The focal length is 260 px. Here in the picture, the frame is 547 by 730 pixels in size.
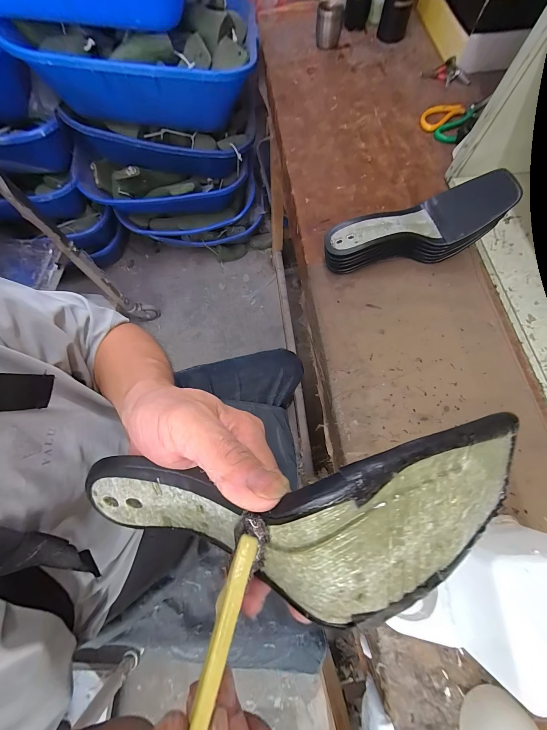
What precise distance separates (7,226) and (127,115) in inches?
25.33

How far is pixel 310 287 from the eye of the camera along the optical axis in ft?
1.432

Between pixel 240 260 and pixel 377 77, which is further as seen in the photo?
pixel 240 260

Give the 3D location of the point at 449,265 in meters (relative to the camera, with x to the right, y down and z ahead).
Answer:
(0.295, -0.166, 0.438)

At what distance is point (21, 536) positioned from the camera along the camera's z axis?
6.92 inches

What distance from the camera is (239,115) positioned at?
883 mm

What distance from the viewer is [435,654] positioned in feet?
0.940

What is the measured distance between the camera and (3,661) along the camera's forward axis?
0.159 metres

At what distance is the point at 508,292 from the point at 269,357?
1.476ft

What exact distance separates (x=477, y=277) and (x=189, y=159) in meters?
0.869

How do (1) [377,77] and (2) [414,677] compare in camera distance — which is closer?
(2) [414,677]

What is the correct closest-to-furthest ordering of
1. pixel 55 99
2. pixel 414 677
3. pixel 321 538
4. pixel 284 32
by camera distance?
pixel 321 538 < pixel 414 677 < pixel 284 32 < pixel 55 99

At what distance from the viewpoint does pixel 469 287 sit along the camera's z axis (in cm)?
42.8

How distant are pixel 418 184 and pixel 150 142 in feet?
2.511

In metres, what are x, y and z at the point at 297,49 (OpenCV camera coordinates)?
(0.056, -0.744, 0.617)

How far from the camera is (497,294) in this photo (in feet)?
1.385

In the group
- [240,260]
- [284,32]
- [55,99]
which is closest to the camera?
[284,32]

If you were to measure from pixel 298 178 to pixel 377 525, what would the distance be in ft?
1.947

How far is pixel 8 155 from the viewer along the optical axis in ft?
2.698

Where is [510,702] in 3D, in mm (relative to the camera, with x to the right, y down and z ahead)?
(238, 338, 263)

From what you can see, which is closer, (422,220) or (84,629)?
(84,629)

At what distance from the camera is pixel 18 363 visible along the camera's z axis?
0.658ft

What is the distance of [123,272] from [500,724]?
5.264 feet
